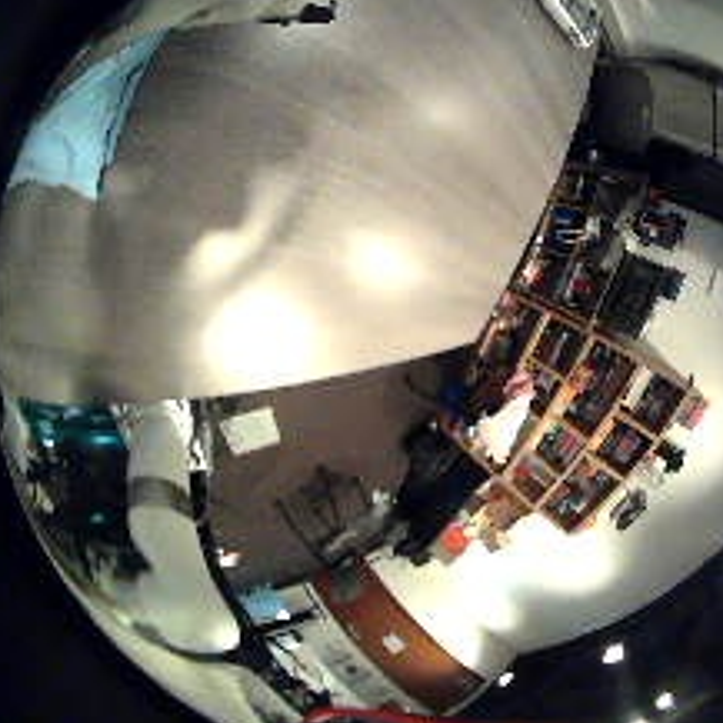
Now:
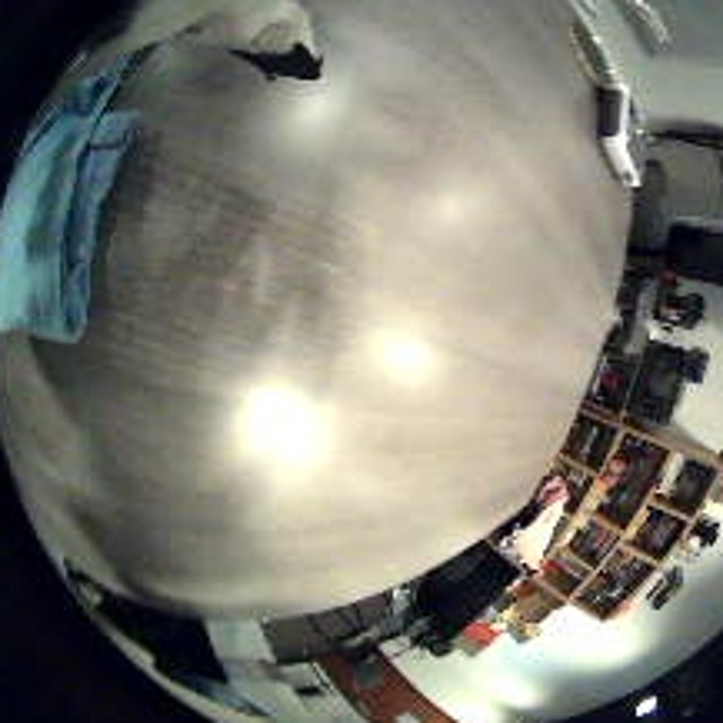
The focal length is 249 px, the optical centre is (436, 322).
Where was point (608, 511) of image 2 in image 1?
[574, 418]
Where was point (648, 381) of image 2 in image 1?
[620, 292]
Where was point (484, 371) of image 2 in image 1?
[395, 105]
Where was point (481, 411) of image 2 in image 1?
[394, 145]
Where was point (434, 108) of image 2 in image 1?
out of view
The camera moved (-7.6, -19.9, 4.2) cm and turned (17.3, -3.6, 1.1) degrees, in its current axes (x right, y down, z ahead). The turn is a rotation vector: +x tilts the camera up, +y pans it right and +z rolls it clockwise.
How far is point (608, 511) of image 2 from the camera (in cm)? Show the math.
Same point in image 1: (574, 418)
Lens distortion: too large to triangulate
Depth ≈ 131.5 cm
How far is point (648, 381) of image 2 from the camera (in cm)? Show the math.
Same point in image 1: (620, 292)
Lens distortion: too large to triangulate
Depth ≈ 132.2 cm
